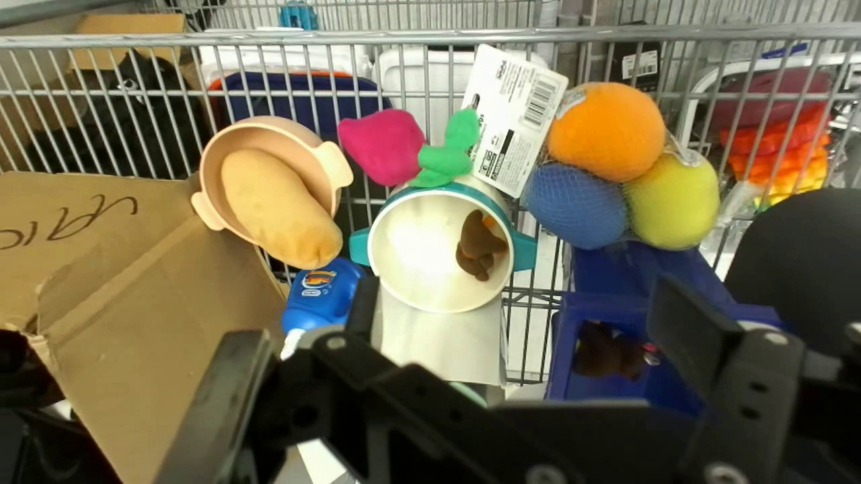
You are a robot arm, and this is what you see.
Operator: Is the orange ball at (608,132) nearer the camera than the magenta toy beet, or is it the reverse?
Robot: orange ball
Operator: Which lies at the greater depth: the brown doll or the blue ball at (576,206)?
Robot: brown doll
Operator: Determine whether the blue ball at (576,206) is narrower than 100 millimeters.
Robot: Yes.
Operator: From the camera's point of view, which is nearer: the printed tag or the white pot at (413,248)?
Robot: printed tag
